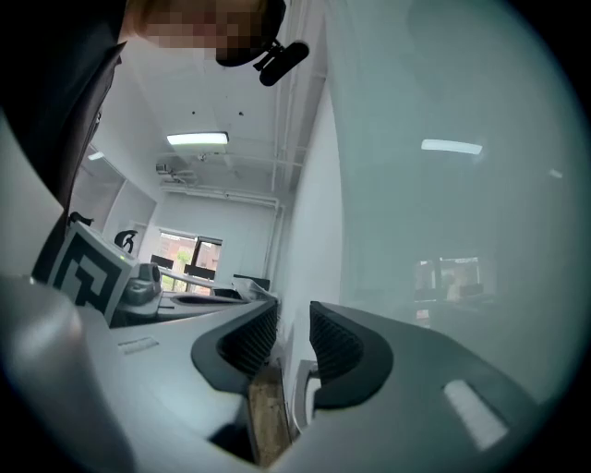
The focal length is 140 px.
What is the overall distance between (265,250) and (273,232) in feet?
1.63

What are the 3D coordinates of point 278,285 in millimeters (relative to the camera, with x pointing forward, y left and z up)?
(2998, 310, -1182)

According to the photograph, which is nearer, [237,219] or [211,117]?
[211,117]

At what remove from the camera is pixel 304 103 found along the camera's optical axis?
1.63 metres

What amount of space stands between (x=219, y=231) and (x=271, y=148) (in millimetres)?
2351

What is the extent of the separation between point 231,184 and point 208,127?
1561 mm

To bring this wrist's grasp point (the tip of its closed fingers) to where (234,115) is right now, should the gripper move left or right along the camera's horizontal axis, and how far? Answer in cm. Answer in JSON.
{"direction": "left", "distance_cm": 111.0}

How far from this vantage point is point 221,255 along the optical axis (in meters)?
3.10

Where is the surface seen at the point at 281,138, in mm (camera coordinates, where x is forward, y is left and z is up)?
(2442, 218, 1869)

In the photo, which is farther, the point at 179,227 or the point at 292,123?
the point at 179,227

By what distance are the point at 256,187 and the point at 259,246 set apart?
1.59 meters

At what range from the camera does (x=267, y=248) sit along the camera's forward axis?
3240 mm

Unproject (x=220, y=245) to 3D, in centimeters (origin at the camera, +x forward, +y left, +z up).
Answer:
(336.2, 185.4, -31.6)

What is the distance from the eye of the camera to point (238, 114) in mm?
2088

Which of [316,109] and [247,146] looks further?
[247,146]

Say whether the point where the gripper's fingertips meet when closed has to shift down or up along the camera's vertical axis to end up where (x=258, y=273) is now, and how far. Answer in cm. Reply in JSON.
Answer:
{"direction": "down", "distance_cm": 87.2}

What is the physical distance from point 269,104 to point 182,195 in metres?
3.37

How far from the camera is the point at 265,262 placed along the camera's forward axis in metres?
3.14

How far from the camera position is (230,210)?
3.48 meters

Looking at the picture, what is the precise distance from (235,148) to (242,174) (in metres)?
0.84

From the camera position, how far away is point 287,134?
6.642 feet

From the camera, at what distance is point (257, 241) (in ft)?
10.83

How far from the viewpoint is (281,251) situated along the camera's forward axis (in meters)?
3.28

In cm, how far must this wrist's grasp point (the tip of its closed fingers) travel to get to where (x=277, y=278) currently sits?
312.1

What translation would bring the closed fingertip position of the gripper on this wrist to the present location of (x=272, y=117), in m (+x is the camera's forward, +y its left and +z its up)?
(2.038, 0.351, 2.184)
